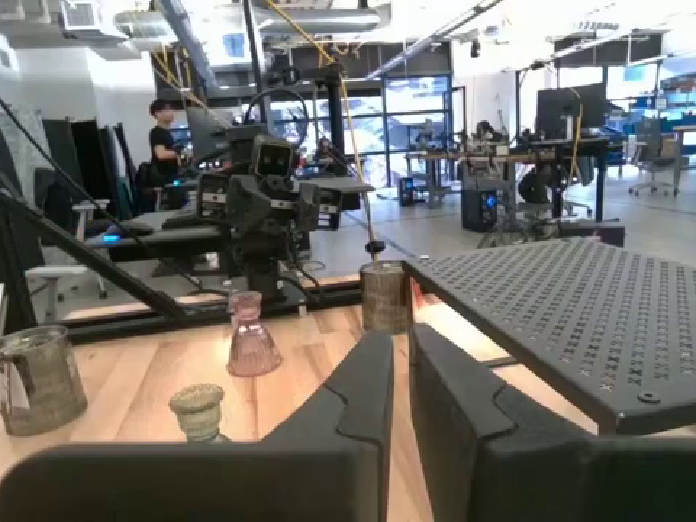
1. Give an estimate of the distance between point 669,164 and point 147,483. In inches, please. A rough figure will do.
253
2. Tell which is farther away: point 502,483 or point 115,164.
point 115,164
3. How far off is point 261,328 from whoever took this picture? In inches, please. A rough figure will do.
23
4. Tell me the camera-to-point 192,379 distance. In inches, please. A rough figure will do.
22
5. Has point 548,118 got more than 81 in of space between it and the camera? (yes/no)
yes
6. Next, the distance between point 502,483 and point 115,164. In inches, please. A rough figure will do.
234
